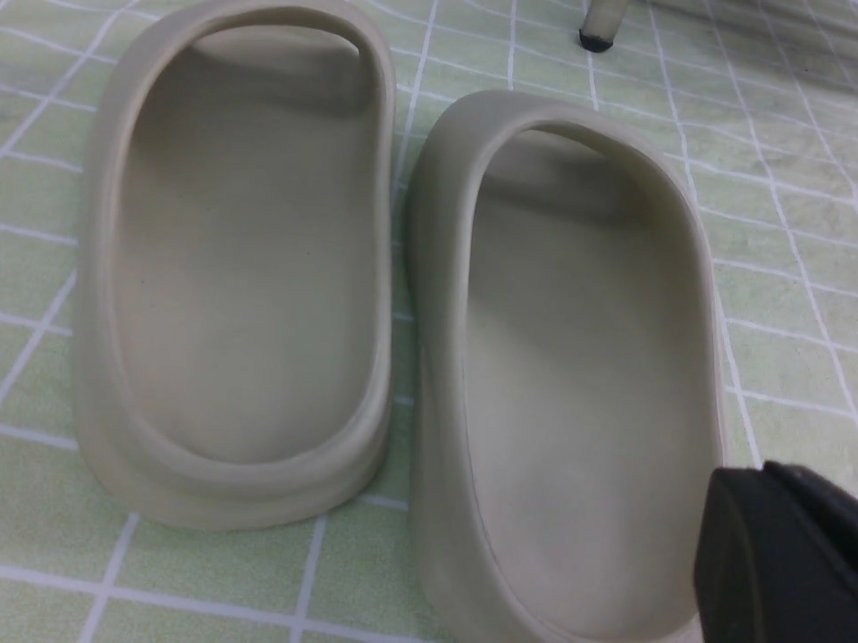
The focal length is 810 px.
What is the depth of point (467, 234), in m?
0.236
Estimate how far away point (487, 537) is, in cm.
19.2
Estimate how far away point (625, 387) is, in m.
0.257
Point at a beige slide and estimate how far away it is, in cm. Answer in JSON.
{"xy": [576, 374], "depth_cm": 26.0}
